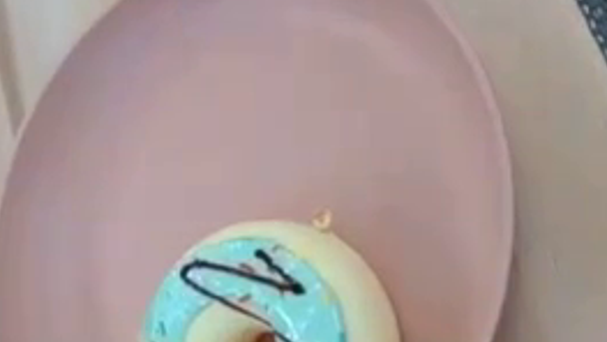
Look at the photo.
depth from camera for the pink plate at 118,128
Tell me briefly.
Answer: Roughly 29.6cm from the viewpoint.
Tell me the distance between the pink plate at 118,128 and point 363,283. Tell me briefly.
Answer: It's about 12.8cm.
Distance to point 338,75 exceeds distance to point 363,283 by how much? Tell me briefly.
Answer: 4.6cm, approximately.
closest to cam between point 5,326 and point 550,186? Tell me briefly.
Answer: The closer one is point 550,186.
